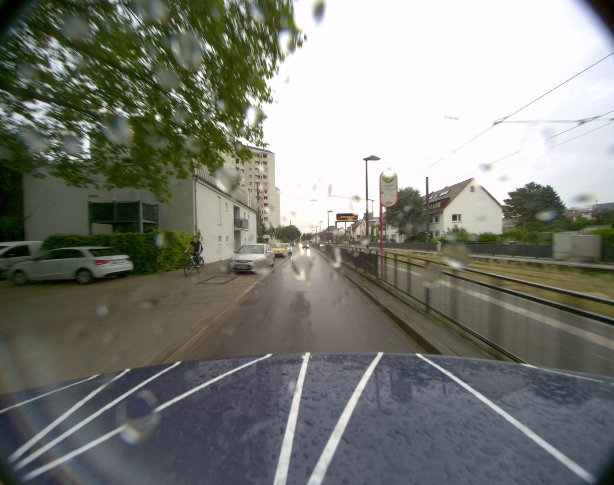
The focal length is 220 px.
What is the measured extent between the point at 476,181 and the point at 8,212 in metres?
55.7

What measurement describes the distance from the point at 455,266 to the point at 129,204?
20.3m

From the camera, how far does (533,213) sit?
217 feet

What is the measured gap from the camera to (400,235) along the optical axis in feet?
184

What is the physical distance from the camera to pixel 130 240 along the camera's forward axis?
10.3m

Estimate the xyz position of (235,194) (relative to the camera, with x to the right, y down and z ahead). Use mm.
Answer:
(-7104, -4872, 20973)

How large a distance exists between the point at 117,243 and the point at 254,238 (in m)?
18.6

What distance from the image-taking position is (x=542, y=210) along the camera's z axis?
64.4 m

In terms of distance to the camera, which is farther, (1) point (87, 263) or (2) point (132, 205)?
(2) point (132, 205)

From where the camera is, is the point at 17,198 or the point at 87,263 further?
the point at 17,198

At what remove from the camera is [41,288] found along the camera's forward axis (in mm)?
8223

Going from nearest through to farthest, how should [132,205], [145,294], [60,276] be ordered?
1. [145,294]
2. [60,276]
3. [132,205]

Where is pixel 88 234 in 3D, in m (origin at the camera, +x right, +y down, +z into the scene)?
(-12.09, -0.56, 11.85)

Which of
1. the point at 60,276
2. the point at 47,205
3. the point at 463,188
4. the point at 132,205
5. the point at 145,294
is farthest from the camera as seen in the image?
the point at 463,188

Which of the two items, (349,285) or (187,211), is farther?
(187,211)

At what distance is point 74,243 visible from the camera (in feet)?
33.6

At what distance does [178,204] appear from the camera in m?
14.1

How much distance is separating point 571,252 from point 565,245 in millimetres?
434

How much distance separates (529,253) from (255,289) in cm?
1592

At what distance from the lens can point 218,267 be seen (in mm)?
13663

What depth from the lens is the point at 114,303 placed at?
235 inches

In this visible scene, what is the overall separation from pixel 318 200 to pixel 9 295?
1214 inches

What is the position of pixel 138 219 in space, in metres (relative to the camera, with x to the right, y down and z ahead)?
(-9.30, -1.40, 11.86)
